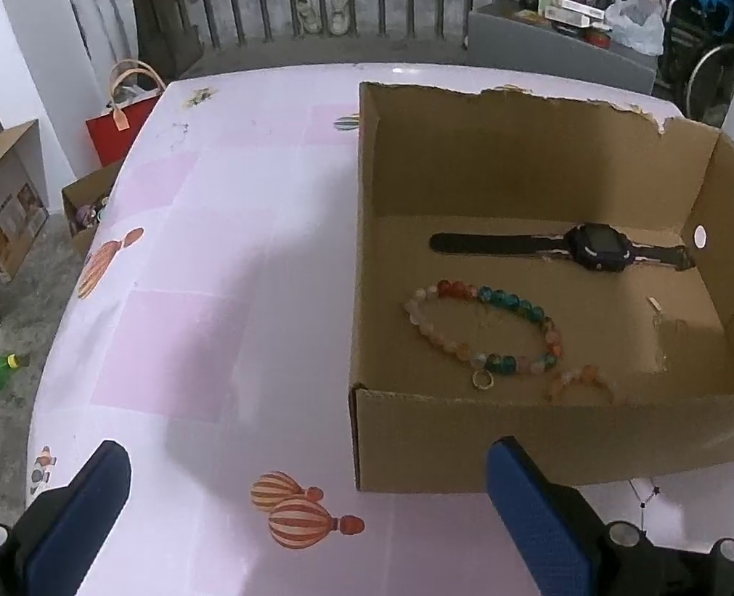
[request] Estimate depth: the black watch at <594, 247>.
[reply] around 30.1 centimetres
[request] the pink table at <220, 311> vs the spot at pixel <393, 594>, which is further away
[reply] the pink table at <220, 311>
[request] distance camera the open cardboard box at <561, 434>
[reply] around 14.0 centimetres
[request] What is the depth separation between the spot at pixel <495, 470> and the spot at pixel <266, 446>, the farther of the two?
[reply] around 12.3 centimetres
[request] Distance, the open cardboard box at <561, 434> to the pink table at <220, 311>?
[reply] around 22.4 centimetres
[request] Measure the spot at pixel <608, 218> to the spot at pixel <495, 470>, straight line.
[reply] around 30.4 centimetres
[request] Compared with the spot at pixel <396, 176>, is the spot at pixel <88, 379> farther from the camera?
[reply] no
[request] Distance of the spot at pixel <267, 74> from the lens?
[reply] around 55.3 centimetres
